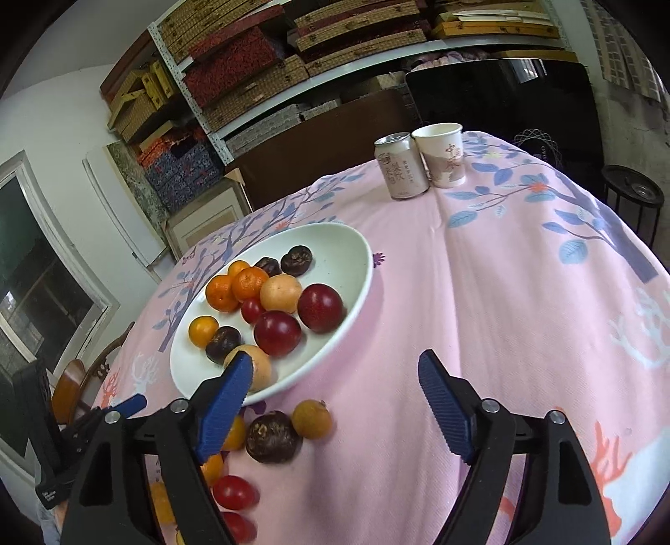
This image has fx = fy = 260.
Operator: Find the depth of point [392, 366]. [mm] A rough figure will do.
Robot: Roughly 176 millimetres.
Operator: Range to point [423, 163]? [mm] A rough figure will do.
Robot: Roughly 324 millimetres.
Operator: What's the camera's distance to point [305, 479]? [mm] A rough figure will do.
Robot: Roughly 136 millimetres.
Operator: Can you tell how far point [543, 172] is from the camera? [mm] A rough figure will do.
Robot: Roughly 227 millimetres.
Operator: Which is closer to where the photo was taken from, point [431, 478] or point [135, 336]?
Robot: Point [431, 478].
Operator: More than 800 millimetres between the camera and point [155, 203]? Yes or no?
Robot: Yes.
